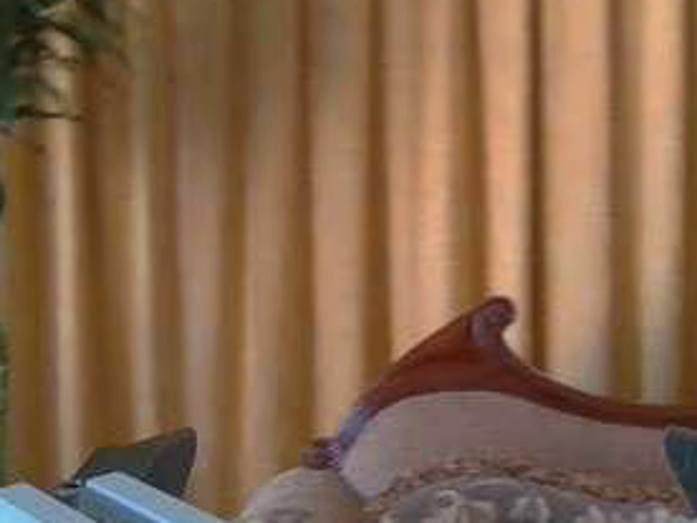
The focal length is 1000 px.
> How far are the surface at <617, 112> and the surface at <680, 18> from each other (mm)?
About 244 millimetres.
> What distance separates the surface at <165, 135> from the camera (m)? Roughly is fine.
Roughly 2.34 metres from the viewpoint.
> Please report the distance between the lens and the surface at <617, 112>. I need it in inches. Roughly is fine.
86 inches.
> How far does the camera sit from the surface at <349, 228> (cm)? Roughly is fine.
Approximately 230 centimetres.
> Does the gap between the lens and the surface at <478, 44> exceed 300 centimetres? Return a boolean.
false
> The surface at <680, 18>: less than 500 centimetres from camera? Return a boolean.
true
